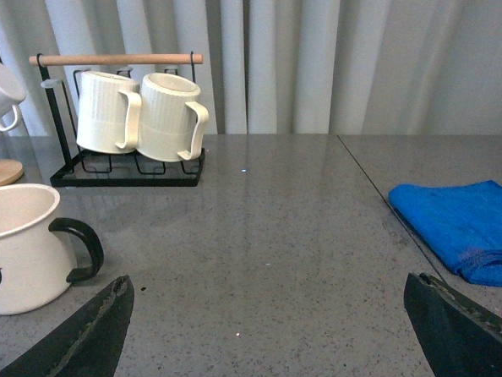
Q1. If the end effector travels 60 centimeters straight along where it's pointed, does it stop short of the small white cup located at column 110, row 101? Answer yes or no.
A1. no

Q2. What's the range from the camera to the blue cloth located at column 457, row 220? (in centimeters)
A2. 38.0 centimeters

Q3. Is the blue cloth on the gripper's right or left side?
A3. right

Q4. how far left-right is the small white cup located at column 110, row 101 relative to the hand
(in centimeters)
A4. 16.7 centimeters left

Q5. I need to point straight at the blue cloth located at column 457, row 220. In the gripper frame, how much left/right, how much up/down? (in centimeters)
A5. 24.9 centimeters right; 13.4 centimeters down

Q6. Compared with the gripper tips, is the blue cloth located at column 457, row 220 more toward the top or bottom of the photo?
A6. top

